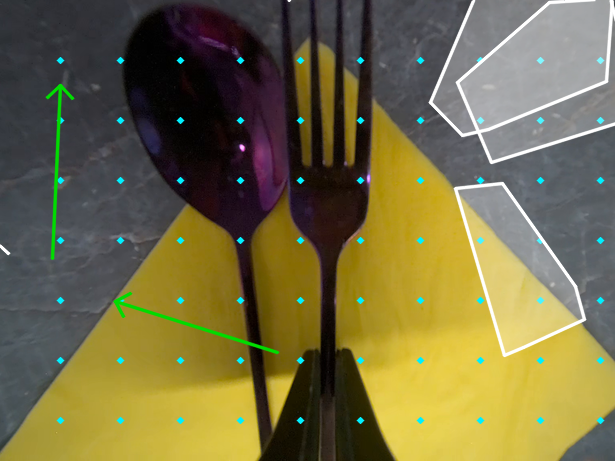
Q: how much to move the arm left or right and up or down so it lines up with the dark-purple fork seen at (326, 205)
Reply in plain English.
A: 0.1 centimetres to the right and 5.4 centimetres up to line up with the dark-purple fork seen at (326, 205).
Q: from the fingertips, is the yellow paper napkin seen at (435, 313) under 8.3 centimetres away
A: Yes.
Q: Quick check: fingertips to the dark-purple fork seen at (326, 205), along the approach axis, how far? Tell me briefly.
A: About 1.1 centimetres along the axis.
